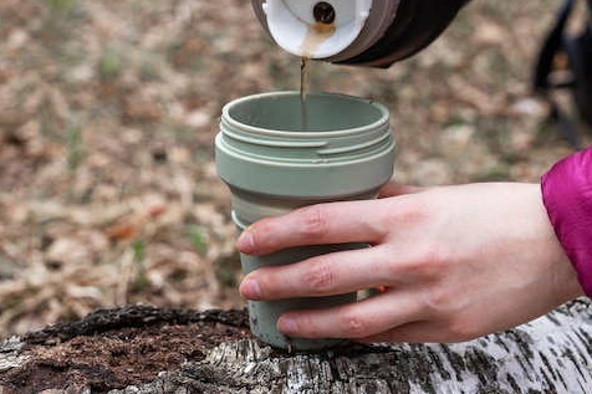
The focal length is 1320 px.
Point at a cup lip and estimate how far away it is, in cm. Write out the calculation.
Pixel: (300, 133)
Edge pixels: (222, 114), (389, 116)
Size in pixels = √((389 - 222)² + (116 - 114)²) = 167 px
Real size ≈ 8.7 cm
Distance = focal length × real size / size in pixels = 1320 × 8.7 / 167 = 68.8 cm
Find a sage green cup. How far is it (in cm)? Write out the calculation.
Pixel: (297, 177)
Edge pixels: (270, 343), (315, 95)
Size in pixels = √((315 - 270)² + (343 - 95)²) = 252 px
Real size ≈ 13.0 cm
Distance = focal length × real size / size in pixels = 1320 × 13.0 / 252 = 68.1 cm
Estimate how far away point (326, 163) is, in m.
0.665
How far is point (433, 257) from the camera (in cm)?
64.3
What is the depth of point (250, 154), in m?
0.671
